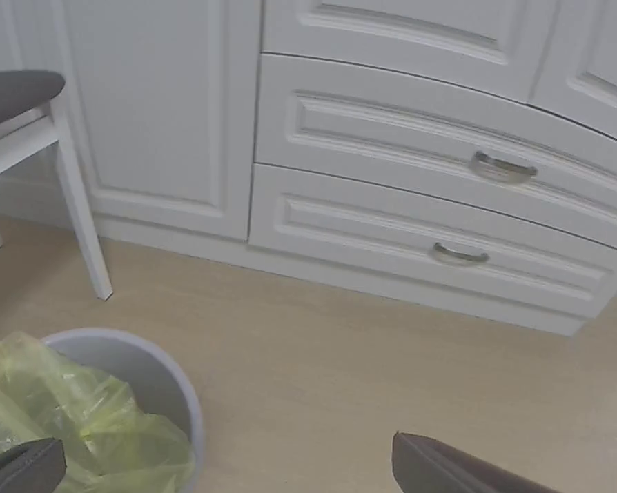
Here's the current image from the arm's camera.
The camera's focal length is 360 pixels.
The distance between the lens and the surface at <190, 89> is 52.8 centimeters.
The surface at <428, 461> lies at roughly 7.9 centimeters from the camera.
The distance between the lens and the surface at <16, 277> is 62.1 centimeters.
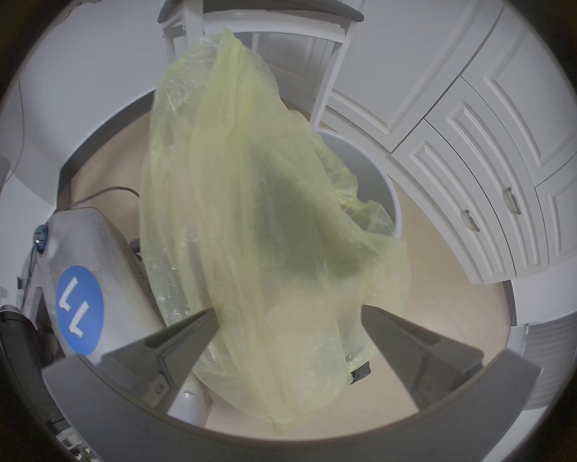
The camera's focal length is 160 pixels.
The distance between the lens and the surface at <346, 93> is 42.6 centimeters.
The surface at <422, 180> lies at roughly 44.2 centimeters from the camera.
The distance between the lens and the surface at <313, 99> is 53.1 centimeters.
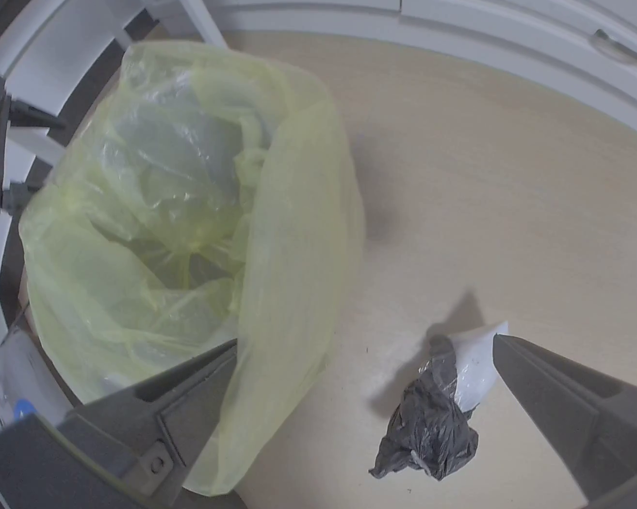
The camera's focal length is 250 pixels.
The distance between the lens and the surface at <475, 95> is 34.1 centimeters.
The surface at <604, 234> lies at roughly 24.8 centimeters from the camera.
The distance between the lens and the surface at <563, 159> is 28.2 centimeters.
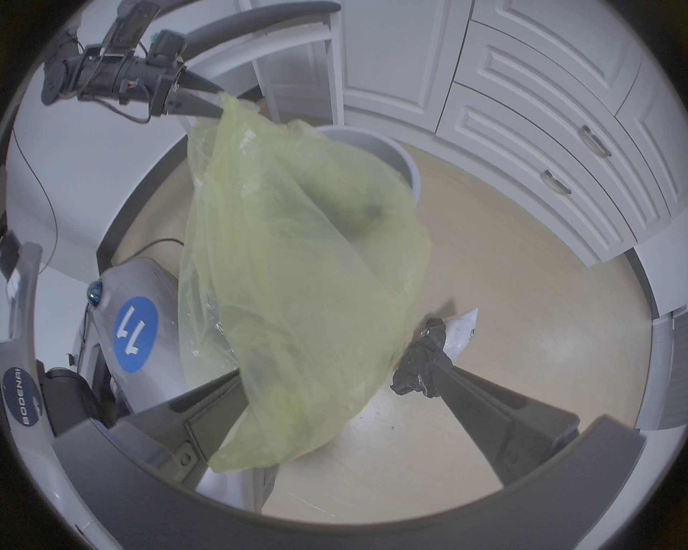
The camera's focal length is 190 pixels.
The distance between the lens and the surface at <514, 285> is 39.1 centimeters.
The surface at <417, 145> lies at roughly 54.3 centimeters from the camera.
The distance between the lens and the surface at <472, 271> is 40.9 centimeters.
